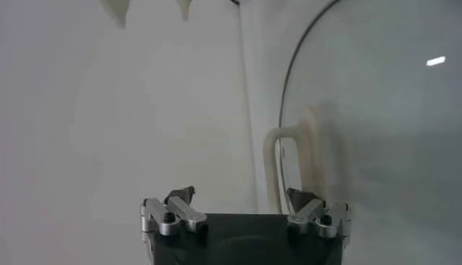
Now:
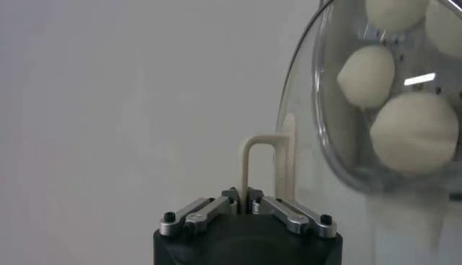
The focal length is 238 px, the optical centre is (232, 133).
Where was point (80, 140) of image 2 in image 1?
out of view
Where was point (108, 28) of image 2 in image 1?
out of view
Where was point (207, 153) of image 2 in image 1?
[64, 76]
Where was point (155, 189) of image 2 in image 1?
[6, 125]
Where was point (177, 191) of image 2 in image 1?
[34, 124]
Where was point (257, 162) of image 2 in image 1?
[121, 80]
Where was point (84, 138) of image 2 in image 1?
out of view
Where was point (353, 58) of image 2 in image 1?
out of view
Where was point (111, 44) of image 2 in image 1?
out of view
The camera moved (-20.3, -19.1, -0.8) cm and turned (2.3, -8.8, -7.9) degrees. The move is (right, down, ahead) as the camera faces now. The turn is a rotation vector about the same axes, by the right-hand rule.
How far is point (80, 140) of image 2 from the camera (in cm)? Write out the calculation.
Match in image 1: out of view, so can't triangulate
Estimated depth: about 58.1 cm
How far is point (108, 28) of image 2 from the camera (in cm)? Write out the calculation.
Match in image 1: out of view, so can't triangulate
Estimated depth: about 57.6 cm
